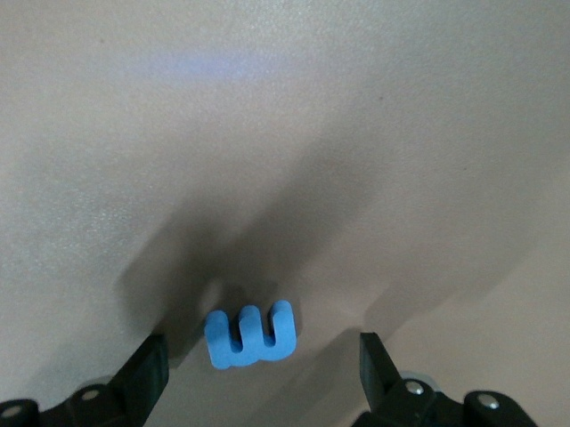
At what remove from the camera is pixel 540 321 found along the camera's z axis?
0.544 ft

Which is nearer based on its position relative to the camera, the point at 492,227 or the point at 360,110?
the point at 360,110

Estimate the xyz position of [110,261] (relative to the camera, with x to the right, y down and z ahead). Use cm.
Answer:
(-6.8, 1.8, 13.2)

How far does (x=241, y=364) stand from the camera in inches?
5.73

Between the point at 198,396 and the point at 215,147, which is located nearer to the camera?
the point at 215,147

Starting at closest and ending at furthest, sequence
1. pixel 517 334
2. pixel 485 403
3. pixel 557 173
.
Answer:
pixel 485 403, pixel 557 173, pixel 517 334

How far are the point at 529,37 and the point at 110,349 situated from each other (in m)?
0.203

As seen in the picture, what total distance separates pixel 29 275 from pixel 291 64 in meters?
0.125

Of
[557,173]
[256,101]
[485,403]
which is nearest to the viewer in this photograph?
[485,403]

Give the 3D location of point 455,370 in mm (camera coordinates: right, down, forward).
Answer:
(84, 77, 169)

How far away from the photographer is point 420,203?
139 mm

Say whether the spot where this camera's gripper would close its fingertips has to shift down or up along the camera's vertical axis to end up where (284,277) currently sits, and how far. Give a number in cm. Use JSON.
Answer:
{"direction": "up", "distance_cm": 3.4}

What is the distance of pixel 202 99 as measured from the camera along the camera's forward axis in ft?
0.386

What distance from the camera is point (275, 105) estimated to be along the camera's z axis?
12.1 centimetres

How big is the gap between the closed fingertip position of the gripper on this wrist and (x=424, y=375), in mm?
80

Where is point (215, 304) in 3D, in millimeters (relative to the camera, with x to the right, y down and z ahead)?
(-30, 37, 143)

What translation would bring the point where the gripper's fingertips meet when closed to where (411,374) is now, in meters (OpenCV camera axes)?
(0.071, 0.017, 0.001)

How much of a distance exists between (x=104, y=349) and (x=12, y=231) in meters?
0.059

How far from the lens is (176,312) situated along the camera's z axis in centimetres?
14.2

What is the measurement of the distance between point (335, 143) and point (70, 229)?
103 mm

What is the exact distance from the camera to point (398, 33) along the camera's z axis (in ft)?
0.388

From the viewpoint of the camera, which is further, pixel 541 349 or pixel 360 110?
pixel 541 349

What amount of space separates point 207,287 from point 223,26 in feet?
0.316

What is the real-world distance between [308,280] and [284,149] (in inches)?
2.18

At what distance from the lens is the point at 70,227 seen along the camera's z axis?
0.126 metres

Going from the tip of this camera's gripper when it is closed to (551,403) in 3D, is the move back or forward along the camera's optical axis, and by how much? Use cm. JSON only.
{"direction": "forward", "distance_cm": 2.0}

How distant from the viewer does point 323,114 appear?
0.124 m
